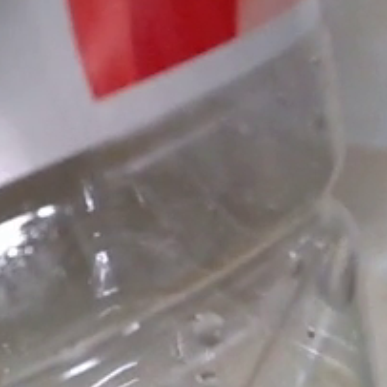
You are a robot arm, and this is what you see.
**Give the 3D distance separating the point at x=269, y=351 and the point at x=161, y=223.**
25 mm

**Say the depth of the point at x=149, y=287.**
113 mm

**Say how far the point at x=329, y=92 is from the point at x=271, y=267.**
29 mm

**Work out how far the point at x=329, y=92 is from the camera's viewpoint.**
116 mm

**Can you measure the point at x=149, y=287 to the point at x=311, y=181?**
30 mm

